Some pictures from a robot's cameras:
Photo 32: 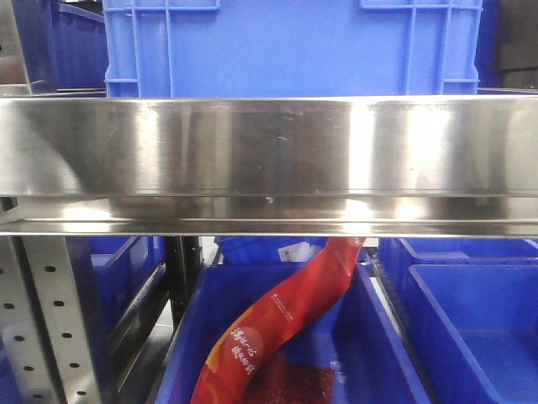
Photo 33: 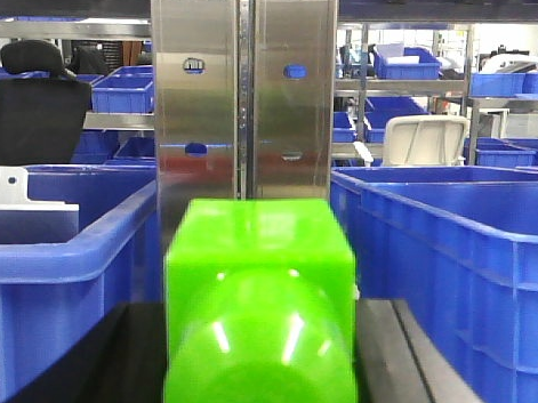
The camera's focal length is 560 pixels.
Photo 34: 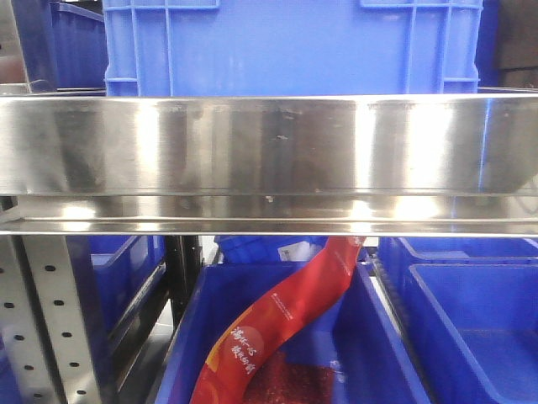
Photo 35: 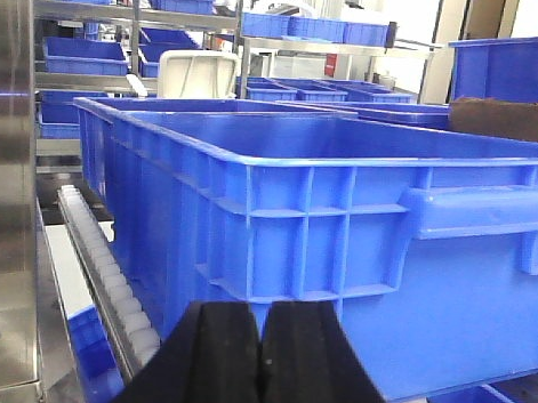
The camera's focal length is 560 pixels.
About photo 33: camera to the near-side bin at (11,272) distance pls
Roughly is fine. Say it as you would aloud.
Twenty-six centimetres
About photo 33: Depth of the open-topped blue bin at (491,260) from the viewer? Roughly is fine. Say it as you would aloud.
Thirty-six centimetres
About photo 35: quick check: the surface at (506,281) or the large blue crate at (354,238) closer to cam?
The large blue crate at (354,238)
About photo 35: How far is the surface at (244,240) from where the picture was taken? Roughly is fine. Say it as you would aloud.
Thirty-one centimetres
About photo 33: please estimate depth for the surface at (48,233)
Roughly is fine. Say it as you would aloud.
Twenty-nine centimetres
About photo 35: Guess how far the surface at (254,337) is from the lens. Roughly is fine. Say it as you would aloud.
Ten centimetres
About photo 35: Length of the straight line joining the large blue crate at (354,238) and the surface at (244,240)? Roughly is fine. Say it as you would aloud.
Seven centimetres
